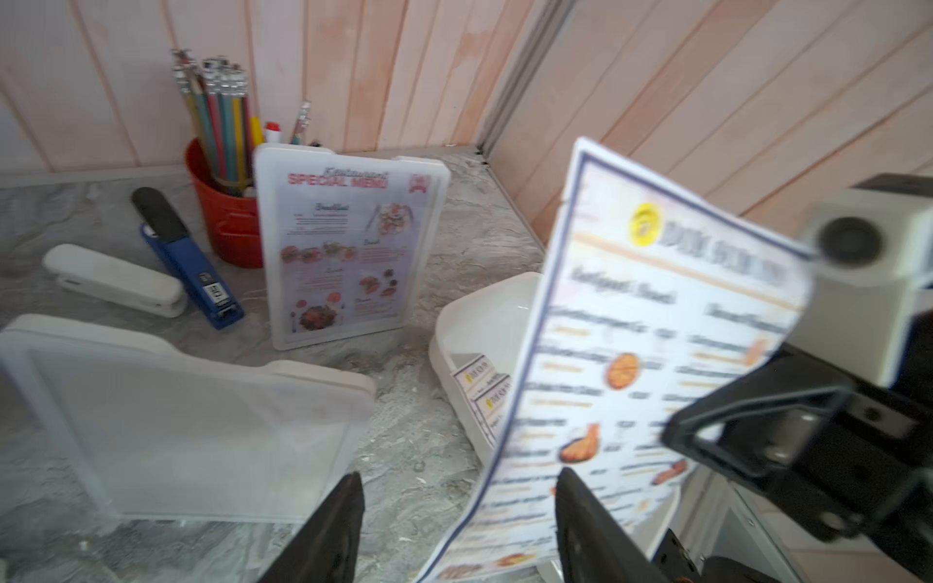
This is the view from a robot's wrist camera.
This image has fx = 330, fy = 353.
For the fingertips to be even with the red pencil cup, the arm must advance 272 millimeters.
The forward distance from the fingertips along the gripper's axis to the blue stapler @ (187, 257) is 255 millimeters.
To bring the tool in line with the blue stapler @ (187, 257), nudge it left.
The camera is separated from the white stapler @ (111, 280) by 306 millimeters.
Along where the gripper points, the separation between its tips and the empty white menu holder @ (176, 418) is 73 millimeters.
The sideways correction needed to align the end effector with the empty white menu holder is 159 millimeters to the left.
The lateral move that lines the hand up with the white stapler @ (111, 280) is 325 millimeters to the left.
In the wrist view, the vertical jog that puts the tool tip in line with the red pencil cup is 2 millimeters up.
